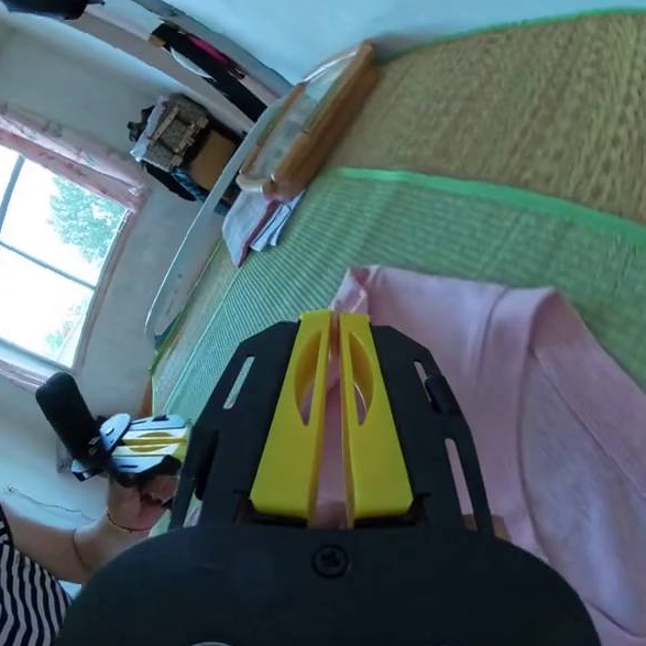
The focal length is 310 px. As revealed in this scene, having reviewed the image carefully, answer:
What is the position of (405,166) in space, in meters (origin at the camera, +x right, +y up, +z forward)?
(0.098, 0.187, 0.336)

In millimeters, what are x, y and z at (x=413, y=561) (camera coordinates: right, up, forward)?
(16, -42, 43)

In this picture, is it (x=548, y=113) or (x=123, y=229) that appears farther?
(x=123, y=229)

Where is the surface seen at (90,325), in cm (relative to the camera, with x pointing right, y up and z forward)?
(-283.5, -2.8, 317.3)

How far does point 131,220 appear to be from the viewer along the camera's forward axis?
2.82m

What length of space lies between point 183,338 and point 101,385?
3.81 m

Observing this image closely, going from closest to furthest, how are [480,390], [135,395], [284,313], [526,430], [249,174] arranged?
[526,430]
[480,390]
[284,313]
[249,174]
[135,395]

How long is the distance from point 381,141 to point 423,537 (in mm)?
474

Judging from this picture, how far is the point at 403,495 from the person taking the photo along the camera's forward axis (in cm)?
6.0

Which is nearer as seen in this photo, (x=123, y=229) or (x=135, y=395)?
(x=123, y=229)

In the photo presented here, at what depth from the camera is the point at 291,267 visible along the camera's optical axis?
1.574 feet

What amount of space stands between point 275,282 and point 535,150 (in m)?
0.41

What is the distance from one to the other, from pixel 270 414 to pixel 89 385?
4.73 meters

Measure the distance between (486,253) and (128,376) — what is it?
445.4 cm

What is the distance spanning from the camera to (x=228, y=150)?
2.25 m

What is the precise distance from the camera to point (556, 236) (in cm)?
17.2

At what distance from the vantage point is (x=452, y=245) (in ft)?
0.80

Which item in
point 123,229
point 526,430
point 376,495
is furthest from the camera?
point 123,229

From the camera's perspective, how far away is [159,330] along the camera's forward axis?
41.56 inches

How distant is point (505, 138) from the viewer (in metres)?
0.23

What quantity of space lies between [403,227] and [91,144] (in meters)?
3.45

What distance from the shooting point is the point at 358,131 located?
475 millimetres

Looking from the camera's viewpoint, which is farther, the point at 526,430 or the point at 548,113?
the point at 548,113
